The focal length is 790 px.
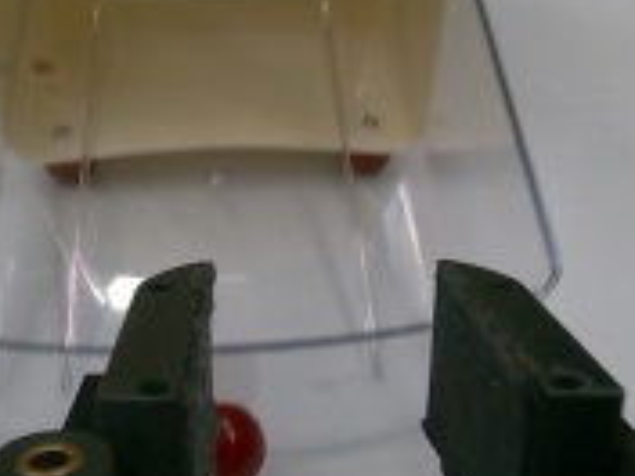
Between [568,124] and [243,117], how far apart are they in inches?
4.62

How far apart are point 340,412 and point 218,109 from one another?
11.8 cm

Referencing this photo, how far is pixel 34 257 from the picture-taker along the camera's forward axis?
0.725ft

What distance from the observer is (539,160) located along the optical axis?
0.266m

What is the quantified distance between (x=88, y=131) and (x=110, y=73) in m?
0.025

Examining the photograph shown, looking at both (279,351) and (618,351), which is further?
(618,351)

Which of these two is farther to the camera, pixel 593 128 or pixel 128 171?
pixel 593 128

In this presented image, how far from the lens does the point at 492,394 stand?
0.081m

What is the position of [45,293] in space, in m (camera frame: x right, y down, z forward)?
(-0.075, 0.015, 0.211)

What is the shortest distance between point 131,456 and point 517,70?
268 millimetres

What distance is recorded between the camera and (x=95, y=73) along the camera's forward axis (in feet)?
0.814

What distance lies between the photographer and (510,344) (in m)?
0.081

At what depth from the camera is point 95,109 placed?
239 mm

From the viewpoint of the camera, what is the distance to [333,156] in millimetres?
262

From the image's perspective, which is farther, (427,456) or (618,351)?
(618,351)

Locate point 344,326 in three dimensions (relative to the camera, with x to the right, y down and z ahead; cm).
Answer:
(0.7, 2.4, 20.9)

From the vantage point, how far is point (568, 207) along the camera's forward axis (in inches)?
9.82

